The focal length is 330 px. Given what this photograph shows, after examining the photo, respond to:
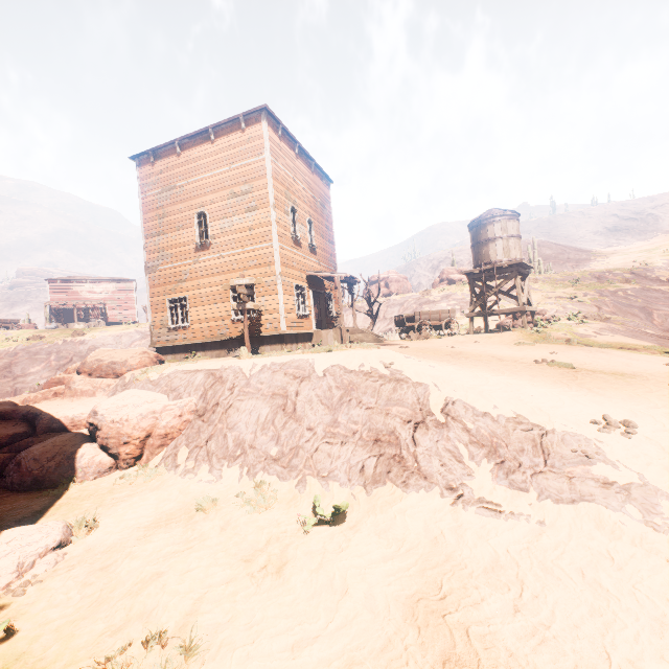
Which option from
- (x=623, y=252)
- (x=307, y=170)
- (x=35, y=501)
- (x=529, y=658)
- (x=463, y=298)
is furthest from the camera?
(x=623, y=252)

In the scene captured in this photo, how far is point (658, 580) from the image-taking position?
3391mm

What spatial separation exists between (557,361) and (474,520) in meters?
8.77

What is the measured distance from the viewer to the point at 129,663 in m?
3.03

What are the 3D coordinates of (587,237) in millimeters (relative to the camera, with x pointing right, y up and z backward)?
(53757, 20505, -70938)

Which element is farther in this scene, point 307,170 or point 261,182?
point 307,170

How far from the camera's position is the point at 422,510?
16.4ft

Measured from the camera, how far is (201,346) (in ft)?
55.3

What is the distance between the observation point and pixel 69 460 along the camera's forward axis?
26.1 feet

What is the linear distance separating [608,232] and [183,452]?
90.6 m

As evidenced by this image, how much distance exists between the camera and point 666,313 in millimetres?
24438

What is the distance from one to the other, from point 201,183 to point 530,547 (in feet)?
60.2

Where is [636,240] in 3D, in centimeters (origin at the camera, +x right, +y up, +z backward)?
(5888, 1827, -6531)

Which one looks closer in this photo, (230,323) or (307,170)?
(230,323)

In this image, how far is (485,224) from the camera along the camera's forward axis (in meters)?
17.7

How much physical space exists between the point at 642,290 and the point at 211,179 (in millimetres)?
33634

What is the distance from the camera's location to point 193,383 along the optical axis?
32.6ft

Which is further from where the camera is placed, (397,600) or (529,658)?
(397,600)

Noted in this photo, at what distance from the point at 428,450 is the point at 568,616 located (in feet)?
9.53

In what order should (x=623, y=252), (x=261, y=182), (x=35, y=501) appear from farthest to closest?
(x=623, y=252), (x=261, y=182), (x=35, y=501)

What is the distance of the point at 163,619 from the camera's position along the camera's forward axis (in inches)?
138

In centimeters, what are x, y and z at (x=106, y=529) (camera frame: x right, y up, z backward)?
(-378, -323, -554)

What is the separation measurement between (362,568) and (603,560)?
107 inches
